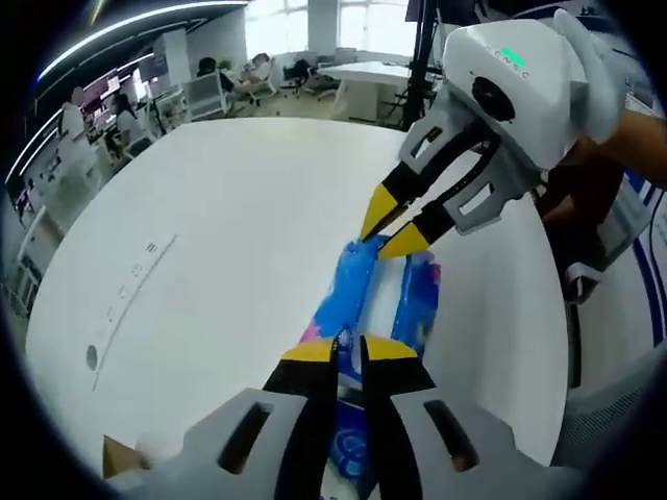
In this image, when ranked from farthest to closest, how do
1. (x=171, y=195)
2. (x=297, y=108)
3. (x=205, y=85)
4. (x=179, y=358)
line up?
(x=297, y=108) > (x=205, y=85) > (x=171, y=195) > (x=179, y=358)

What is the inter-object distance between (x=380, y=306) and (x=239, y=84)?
3.284 m

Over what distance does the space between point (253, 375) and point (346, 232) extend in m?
0.184

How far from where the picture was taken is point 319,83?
339.8cm

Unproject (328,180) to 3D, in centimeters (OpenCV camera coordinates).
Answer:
(-2.2, -9.2, 32.8)

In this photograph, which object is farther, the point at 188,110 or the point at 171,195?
the point at 188,110

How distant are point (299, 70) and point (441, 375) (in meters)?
4.611

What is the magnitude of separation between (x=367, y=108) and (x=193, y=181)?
2578mm

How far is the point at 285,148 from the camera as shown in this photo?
1.311ft

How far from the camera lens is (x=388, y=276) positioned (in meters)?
0.223

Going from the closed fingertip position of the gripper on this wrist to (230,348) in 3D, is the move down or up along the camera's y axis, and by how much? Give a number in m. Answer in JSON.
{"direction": "down", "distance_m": 0.049}

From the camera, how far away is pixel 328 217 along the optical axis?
10.88 inches

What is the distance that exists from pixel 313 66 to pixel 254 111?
166.7cm

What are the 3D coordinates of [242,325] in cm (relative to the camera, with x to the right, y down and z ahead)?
(-9.6, 8.0, 18.4)

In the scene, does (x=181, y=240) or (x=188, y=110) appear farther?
(x=188, y=110)

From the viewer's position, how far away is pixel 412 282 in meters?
0.148

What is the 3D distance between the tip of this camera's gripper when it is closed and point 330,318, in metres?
0.011

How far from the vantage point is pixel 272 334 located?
181mm

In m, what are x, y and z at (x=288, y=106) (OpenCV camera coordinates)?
(-0.851, -2.069, 2.874)

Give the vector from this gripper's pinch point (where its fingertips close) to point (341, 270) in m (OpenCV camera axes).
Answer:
(0.001, -0.028, 0.043)

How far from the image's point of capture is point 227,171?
352mm

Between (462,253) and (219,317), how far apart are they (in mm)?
282

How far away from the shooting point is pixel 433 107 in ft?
0.370

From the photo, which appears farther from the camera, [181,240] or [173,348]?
[181,240]

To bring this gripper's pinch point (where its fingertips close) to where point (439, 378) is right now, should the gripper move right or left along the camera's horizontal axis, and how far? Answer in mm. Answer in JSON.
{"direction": "right", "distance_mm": 87}

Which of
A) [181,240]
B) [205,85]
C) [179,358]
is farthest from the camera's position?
[205,85]

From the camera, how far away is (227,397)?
0.137 meters
